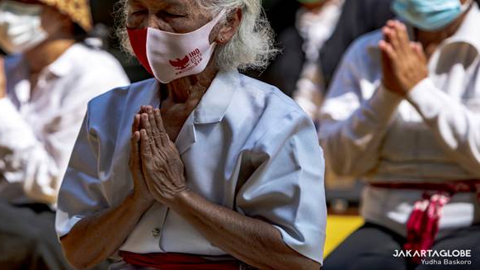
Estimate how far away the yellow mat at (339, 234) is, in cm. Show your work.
Endpoints: (324, 254), (363, 219)
Real span ≈ 25.5 cm
Apparent span = √((363 - 324)² + (254 - 219)²) = 52 px
Focal length ≈ 2090 px
Depth = focal length × real span / apparent span = 2090 × 25.5 / 52 = 1024.9 cm
